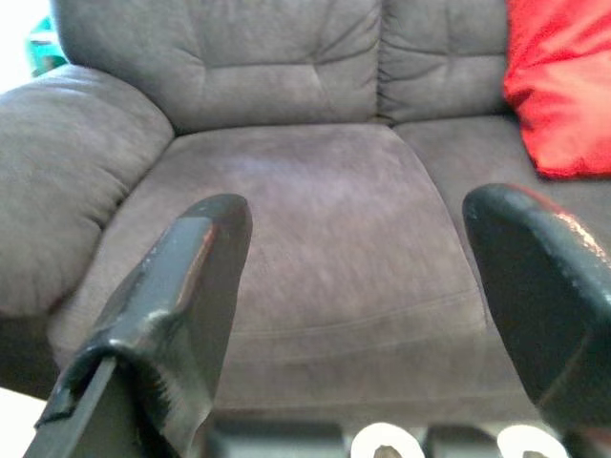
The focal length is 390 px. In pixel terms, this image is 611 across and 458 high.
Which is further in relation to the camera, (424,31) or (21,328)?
(424,31)

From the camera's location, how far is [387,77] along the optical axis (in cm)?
81.5

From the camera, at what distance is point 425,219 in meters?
0.506

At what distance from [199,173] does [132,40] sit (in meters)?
0.341

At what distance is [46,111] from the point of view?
0.546 m

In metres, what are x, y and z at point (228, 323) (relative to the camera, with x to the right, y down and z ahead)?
(-0.016, 0.022, 0.080)

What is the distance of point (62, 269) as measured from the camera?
0.410 m

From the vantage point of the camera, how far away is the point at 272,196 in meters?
0.526

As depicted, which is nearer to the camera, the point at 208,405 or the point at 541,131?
the point at 208,405

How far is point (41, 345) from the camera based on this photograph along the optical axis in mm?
425

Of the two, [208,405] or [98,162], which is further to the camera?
[98,162]

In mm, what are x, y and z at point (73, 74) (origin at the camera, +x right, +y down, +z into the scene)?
(-439, -273, 720)

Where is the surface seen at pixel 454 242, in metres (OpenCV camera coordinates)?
(0.193, 0.030, 0.490)

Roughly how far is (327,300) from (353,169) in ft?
0.754

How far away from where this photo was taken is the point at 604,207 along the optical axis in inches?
20.09

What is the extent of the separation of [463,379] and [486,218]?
18.37 inches

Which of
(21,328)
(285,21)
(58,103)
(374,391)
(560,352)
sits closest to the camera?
(560,352)

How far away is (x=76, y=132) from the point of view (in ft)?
1.776

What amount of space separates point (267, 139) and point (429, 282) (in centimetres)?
39.5

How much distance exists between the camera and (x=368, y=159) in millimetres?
617

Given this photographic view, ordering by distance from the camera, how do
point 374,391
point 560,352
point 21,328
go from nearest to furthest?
point 560,352
point 21,328
point 374,391

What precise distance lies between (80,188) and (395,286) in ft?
1.334

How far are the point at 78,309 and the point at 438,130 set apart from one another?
2.220 feet
